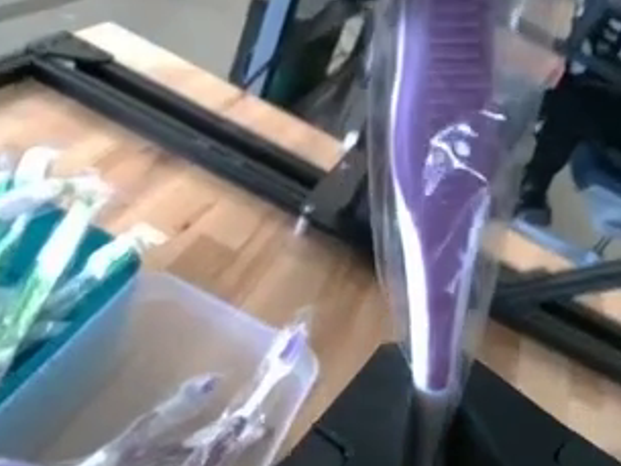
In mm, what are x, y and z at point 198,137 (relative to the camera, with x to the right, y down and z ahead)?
(-111, -95, 679)

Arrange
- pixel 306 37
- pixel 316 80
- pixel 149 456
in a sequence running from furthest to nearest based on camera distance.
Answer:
pixel 316 80, pixel 306 37, pixel 149 456

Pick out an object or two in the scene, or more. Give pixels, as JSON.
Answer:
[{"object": "purple toothbrush", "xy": [432, 188]}]

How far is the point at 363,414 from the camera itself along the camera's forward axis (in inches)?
3.10

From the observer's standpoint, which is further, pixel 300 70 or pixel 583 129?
pixel 300 70

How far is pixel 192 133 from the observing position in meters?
0.69

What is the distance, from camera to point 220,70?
2988 millimetres

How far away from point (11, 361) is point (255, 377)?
0.13 m

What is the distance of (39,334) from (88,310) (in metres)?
0.03

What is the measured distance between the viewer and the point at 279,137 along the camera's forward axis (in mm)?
755

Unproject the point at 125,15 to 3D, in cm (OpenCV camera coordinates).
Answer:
(-83.1, -98.2, 311.3)

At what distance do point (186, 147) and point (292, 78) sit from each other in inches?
59.71

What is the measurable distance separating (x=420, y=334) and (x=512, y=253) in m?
0.66

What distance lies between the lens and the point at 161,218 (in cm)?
57.9

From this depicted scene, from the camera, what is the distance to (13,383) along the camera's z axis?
0.33m

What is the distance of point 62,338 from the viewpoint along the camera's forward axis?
1.250ft

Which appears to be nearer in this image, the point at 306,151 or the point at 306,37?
the point at 306,151

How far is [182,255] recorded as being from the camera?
54.8cm
